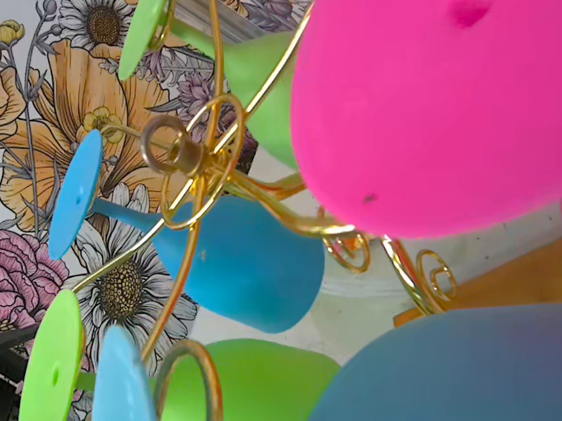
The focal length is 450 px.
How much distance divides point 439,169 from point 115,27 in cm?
72.3

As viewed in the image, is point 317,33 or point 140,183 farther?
point 140,183

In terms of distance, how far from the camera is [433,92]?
0.081m

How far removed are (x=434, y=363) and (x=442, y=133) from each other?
77 millimetres

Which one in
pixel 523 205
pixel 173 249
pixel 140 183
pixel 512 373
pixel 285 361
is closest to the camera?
pixel 523 205

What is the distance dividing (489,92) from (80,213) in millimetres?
202

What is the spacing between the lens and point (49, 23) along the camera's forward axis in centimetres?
62.6

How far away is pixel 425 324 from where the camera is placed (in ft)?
0.491

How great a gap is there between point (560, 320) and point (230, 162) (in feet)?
0.347

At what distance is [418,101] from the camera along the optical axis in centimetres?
8.2

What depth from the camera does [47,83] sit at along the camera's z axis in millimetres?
630

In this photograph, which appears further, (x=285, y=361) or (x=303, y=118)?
(x=285, y=361)

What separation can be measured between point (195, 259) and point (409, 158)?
20.8 cm

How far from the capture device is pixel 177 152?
0.183 m

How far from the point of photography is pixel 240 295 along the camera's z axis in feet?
0.938

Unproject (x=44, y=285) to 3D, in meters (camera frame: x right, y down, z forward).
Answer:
(-0.377, 0.112, 0.648)

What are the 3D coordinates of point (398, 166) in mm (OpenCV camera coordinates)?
(18, -6, 82)

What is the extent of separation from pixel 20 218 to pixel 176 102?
316mm

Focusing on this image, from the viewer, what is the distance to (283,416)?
0.748 feet

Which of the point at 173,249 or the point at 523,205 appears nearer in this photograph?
the point at 523,205

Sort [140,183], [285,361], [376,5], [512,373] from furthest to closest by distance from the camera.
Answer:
[140,183], [285,361], [512,373], [376,5]

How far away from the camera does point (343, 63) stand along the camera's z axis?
96mm

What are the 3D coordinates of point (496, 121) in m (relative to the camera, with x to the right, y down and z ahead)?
(0.028, -0.011, 0.074)
